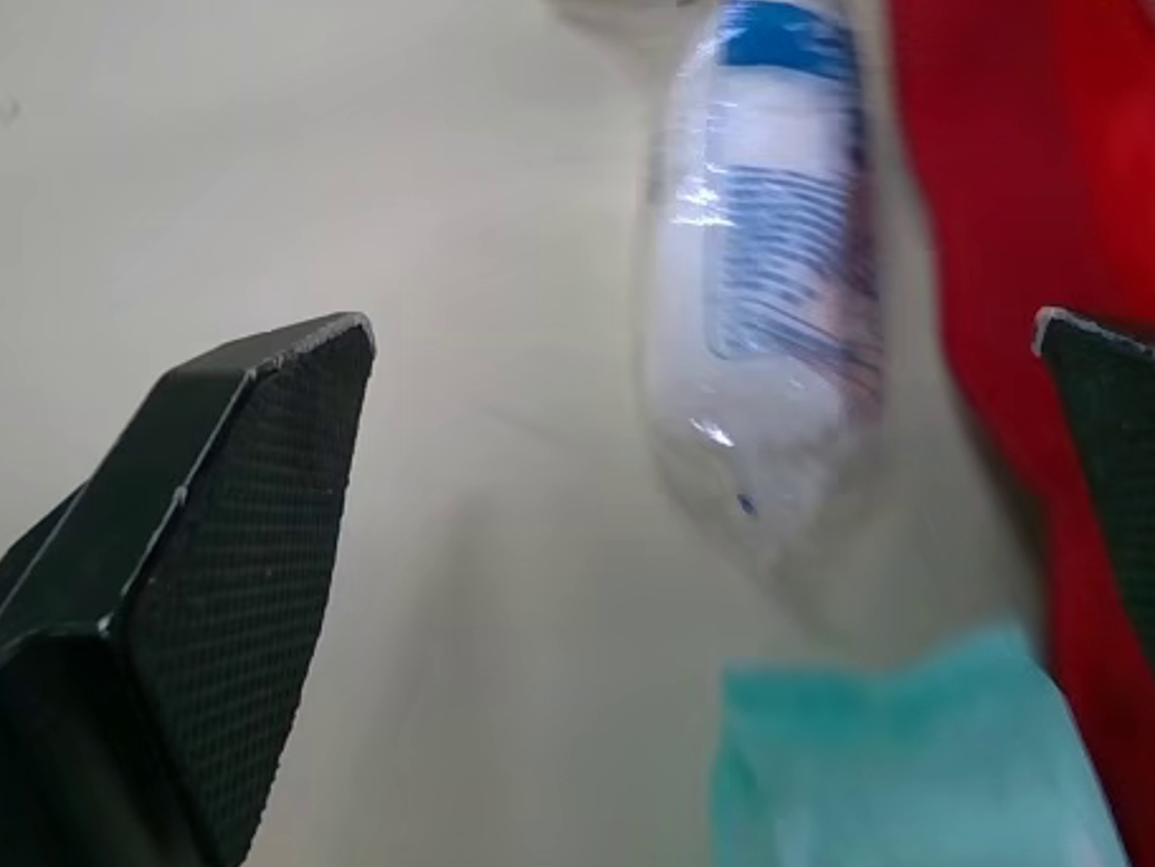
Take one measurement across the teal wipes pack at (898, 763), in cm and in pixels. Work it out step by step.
Real size ≈ 4.1 cm
Endpoints: (715, 763), (1090, 763)
Apparent size = 1090 - 715 = 375 px
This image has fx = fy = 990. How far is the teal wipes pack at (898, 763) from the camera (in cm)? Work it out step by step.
Depth = focal length * real size / apparent size = 990 * 4.1 / 375 = 10.8 cm
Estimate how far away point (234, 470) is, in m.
0.069
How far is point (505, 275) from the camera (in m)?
0.146
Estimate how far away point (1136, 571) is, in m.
0.084
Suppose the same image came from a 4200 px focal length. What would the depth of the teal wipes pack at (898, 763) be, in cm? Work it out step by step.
Depth = focal length * real size / apparent size = 4200 * 4.1 / 375 = 45.9 cm
